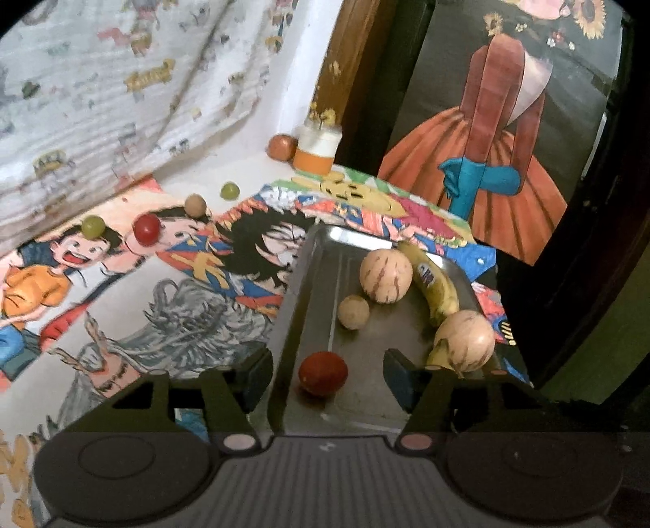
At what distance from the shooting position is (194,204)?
322 millimetres

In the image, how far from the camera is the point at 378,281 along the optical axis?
0.908ft

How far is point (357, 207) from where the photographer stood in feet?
1.49

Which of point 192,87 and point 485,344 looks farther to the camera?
point 192,87

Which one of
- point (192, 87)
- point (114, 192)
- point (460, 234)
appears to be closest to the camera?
point (114, 192)

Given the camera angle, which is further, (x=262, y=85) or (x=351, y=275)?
(x=262, y=85)

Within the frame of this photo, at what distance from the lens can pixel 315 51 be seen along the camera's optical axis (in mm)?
537

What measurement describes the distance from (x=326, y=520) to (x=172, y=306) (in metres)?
0.21

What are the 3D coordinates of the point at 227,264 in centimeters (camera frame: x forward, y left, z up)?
(27.7, 9.6, 1.7)

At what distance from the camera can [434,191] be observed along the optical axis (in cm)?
83.8

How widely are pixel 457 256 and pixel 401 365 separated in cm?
35.2

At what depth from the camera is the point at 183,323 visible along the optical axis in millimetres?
200

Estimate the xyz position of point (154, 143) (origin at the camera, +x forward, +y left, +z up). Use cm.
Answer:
(30.1, 21.6, 17.3)

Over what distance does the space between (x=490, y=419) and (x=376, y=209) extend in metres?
0.48

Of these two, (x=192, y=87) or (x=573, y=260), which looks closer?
(x=192, y=87)

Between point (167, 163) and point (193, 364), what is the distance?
336 millimetres

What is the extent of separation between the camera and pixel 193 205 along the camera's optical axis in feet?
1.05

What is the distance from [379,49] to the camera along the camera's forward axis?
0.62 meters

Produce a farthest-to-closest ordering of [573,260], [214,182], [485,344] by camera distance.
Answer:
[573,260], [214,182], [485,344]

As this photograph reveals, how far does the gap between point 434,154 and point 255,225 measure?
2.154ft

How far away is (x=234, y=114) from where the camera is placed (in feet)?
1.41

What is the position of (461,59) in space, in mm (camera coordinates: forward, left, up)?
(611, -373, 621)

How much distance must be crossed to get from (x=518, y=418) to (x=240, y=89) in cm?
51.4
